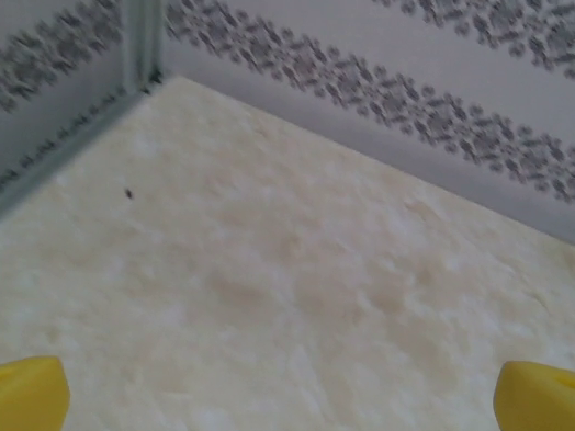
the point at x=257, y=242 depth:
42.4 centimeters
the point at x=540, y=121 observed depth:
47.4 centimeters
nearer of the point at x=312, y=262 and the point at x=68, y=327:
the point at x=68, y=327
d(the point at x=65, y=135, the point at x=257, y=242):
26.0 centimeters
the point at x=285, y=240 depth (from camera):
43.4 centimeters
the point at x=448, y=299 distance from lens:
43.2 centimeters
